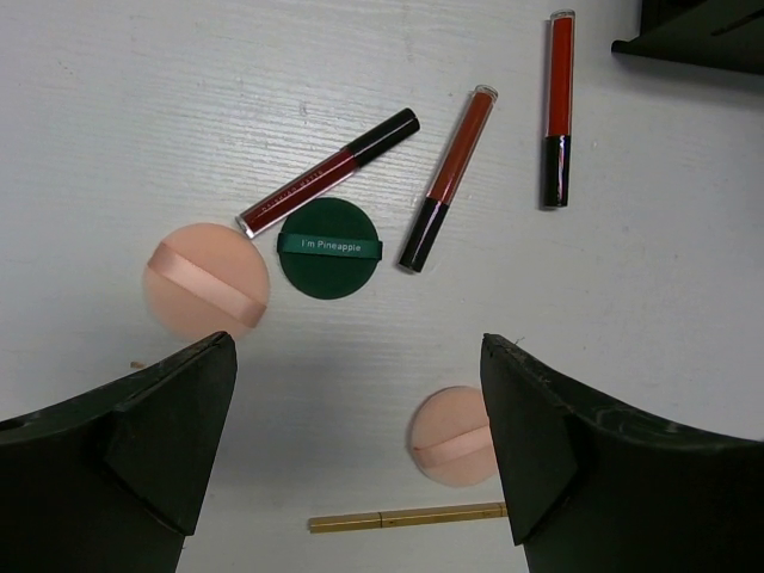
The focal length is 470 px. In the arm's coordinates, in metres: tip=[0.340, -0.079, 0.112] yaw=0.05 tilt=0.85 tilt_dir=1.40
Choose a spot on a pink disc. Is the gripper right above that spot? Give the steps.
Pink disc: pixel (451, 444)
Spot straight below the gripper: (319, 311)
Gap right in the image ≈ 0.072 m
Gap up in the image ≈ -0.076 m
Image right, in the arm's axes = (cos(yaw), sin(yaw)) = (cos(0.05), sin(0.05)) = (0.999, 0.050)
Image up, in the arm's axes = (-sin(yaw), cos(yaw)) = (-0.050, 0.999)
Move = gap right × image right + gap up × image up = 0.072 × (0.999, 0.050) + (-0.076) × (-0.050, 0.999) = (0.076, -0.072) m
Target = tip + move = (0.340, -0.079) + (0.076, -0.072) = (0.416, -0.151) m
Distance to move = √(0.076² + (-0.072)²) = 0.105 m
Lined up (within 0.02 m)? 0.105 ≥ 0.02, so no
